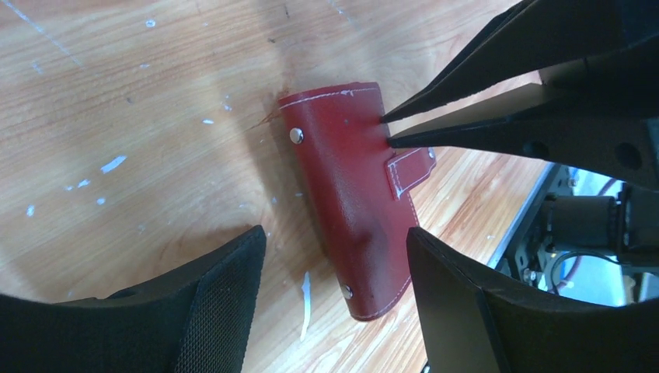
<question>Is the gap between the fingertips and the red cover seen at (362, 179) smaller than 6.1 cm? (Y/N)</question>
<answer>Y.</answer>
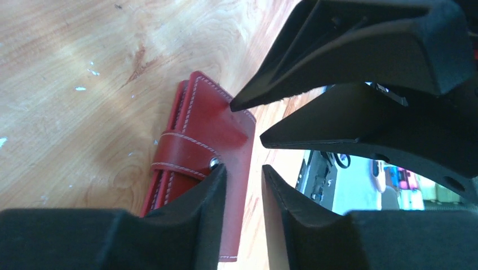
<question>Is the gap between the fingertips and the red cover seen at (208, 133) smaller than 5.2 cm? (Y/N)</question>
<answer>Y.</answer>
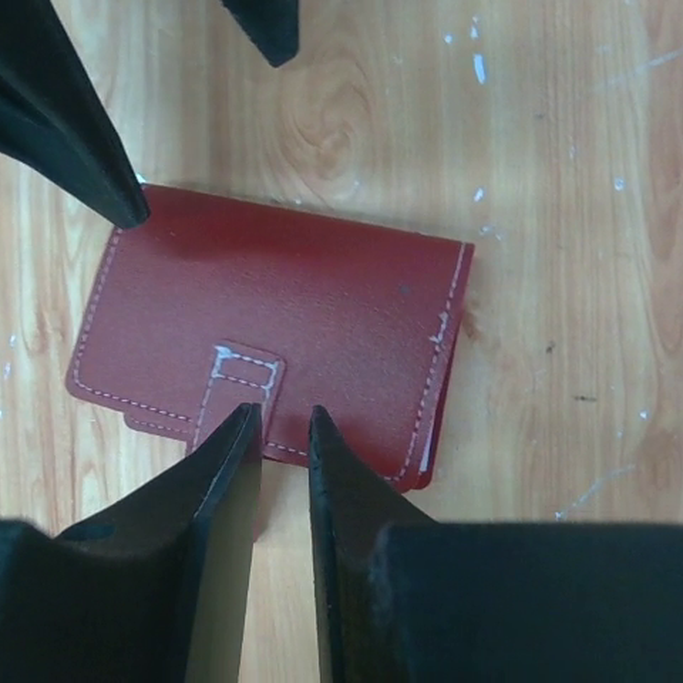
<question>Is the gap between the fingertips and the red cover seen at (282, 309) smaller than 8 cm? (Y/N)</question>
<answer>Y.</answer>
